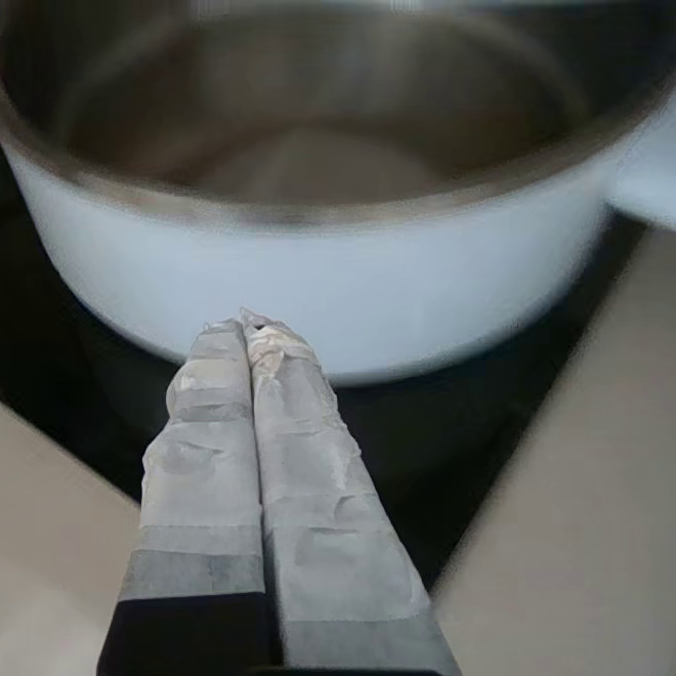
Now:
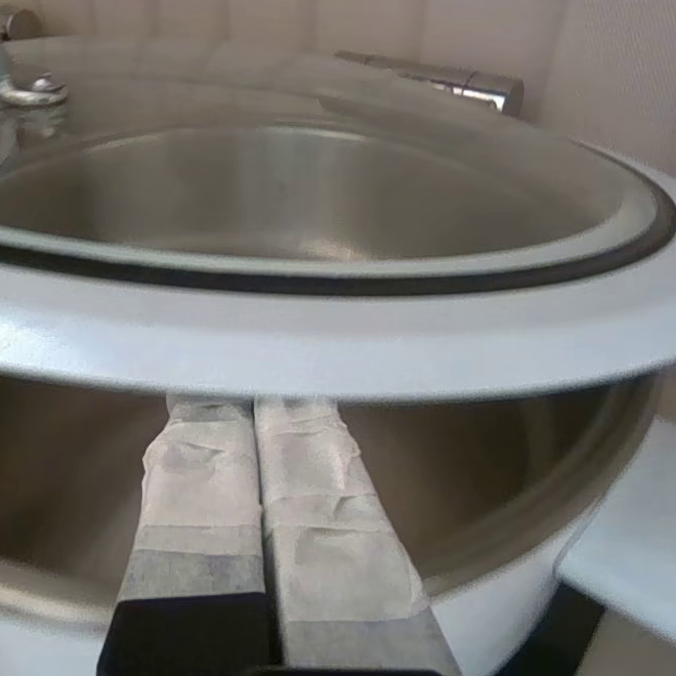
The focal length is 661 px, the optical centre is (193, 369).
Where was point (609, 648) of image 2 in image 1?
[630, 288]
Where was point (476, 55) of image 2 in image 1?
out of view
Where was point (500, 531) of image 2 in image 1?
[574, 142]
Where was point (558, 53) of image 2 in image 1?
out of view
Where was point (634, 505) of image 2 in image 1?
[667, 136]
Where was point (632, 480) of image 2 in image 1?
[666, 120]
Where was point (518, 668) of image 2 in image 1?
[561, 304]
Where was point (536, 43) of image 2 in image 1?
out of view
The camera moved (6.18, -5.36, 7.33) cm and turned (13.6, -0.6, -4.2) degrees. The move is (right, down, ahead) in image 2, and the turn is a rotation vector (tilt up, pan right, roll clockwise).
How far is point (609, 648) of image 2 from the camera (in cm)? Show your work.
Match in image 1: (630, 288)
Lens distortion: too large to triangulate
Depth by eye ≈ 24.8 cm
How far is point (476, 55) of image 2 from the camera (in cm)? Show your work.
Match in image 1: out of view, so can't triangulate
Depth by eye ≈ 37.8 cm
